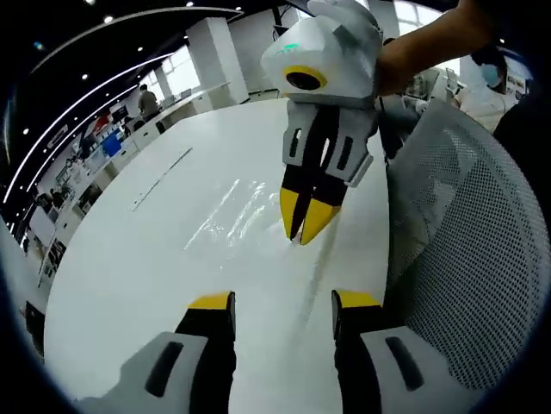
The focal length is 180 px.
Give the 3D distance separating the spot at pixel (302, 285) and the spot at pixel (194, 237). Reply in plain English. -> The distance of the spot at pixel (302, 285) from the spot at pixel (194, 237) is about 19.5 centimeters.
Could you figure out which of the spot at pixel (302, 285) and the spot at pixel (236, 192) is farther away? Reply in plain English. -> Given the spot at pixel (302, 285) and the spot at pixel (236, 192), the farther one from the lens is the spot at pixel (236, 192).
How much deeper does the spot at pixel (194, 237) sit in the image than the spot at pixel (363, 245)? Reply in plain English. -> Seen from the camera, the spot at pixel (194, 237) lies further off than the spot at pixel (363, 245) by about 6.9 centimeters.
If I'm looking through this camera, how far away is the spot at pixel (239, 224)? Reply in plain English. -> Looking through the camera, the spot at pixel (239, 224) is about 28.0 centimeters away.
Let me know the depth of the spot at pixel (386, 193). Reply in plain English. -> The spot at pixel (386, 193) sits 25.8 centimeters from the camera.
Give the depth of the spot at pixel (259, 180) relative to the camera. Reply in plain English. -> From the lens, the spot at pixel (259, 180) is about 34.3 centimeters away.
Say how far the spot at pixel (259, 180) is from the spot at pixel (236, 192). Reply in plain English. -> Measured point to point, the spot at pixel (259, 180) and the spot at pixel (236, 192) are 5.0 centimeters apart.
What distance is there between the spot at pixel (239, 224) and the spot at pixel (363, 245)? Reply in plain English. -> The spot at pixel (239, 224) and the spot at pixel (363, 245) are 18.4 centimeters apart.
